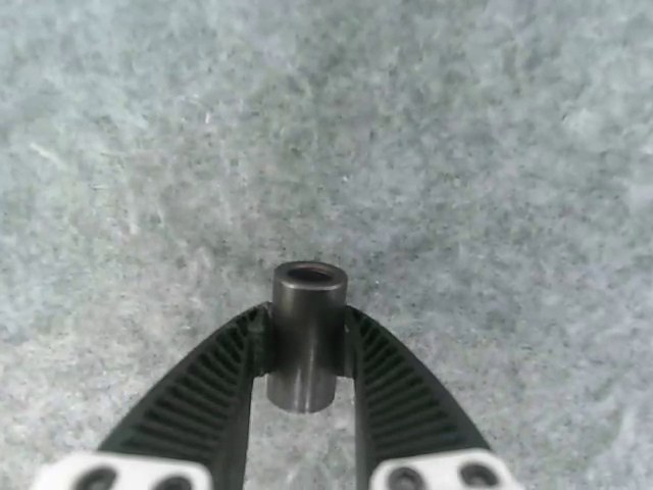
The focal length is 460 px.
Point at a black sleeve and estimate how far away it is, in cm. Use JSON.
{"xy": [307, 352], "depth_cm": 11.3}
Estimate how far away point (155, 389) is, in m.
0.09
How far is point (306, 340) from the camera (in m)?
0.11
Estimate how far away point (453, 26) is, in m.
0.12
